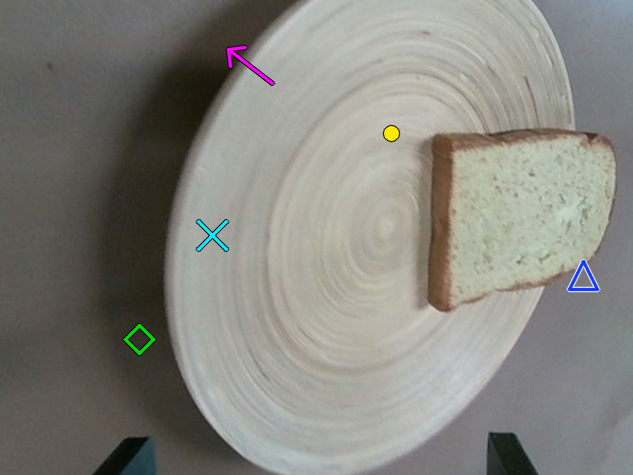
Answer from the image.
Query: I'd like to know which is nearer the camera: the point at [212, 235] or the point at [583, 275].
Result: point at [212, 235]
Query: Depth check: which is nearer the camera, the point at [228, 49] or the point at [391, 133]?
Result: point at [228, 49]
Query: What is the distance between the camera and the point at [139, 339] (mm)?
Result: 276
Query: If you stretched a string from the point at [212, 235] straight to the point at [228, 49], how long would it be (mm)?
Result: 87
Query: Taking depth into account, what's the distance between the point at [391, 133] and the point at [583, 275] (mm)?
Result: 340
